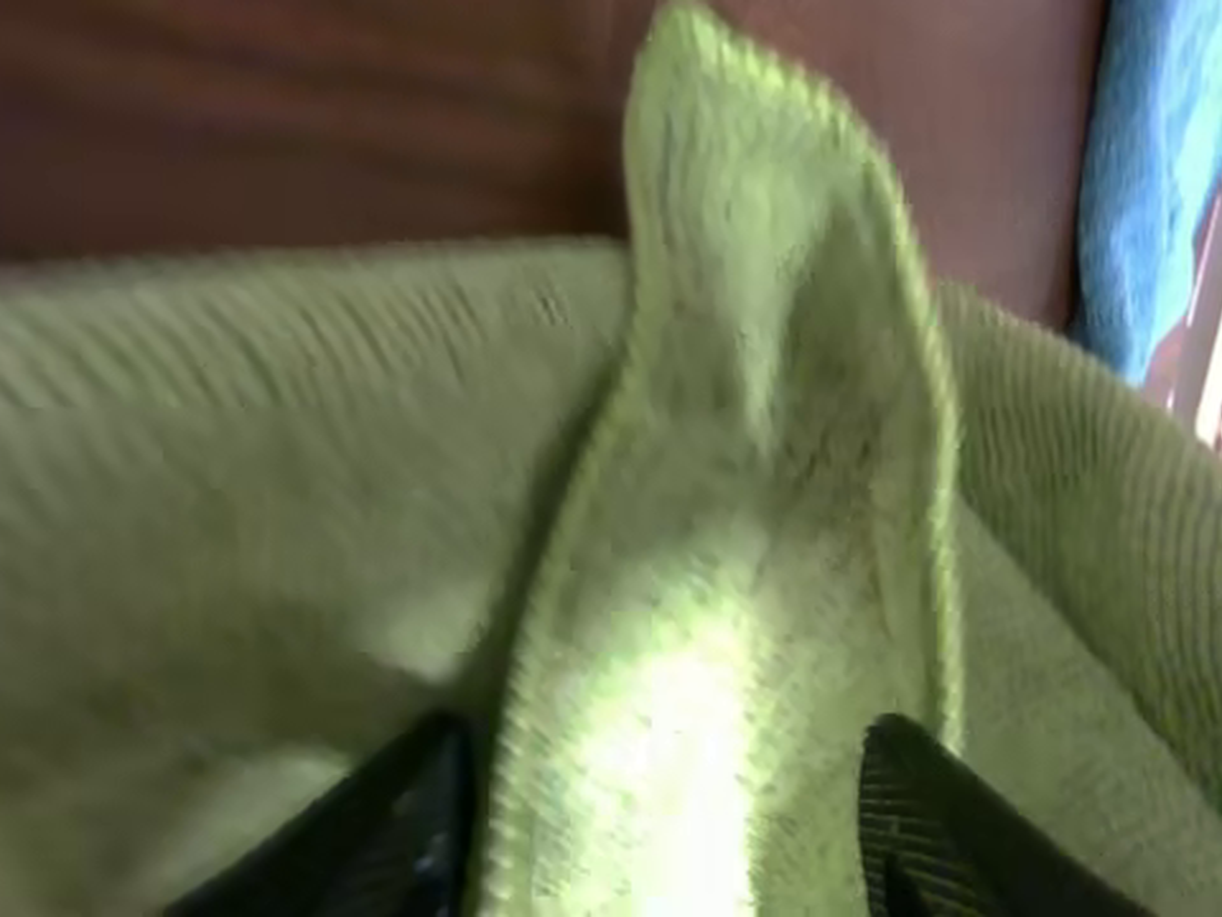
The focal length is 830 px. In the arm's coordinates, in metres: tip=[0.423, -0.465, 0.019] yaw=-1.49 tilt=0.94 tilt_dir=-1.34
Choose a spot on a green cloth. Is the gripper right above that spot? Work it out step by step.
Green cloth: pixel (678, 500)
Where the gripper would land: (568, 712)
Error right in the picture ~ 0.017 m
Error up in the picture ~ 0.024 m
Picture right, in the arm's axes = (cos(yaw), sin(yaw)) = (cos(-1.49), sin(-1.49)) = (0.081, -0.997)
Picture up, in the arm's axes = (-sin(yaw), cos(yaw)) = (0.997, 0.081)
Move = error right * picture right + error up * picture up = 0.017 * (0.081, -0.997) + 0.024 * (0.997, 0.081) = (0.025, -0.015) m
Target = tip + move = (0.423, -0.465) + (0.025, -0.015) = (0.448, -0.480) m
Length of the move = sqrt(0.025**2 + (-0.015)**2) = 0.029 m
Lined up (within 0.02 m)? 0.029 >= 0.02, so no
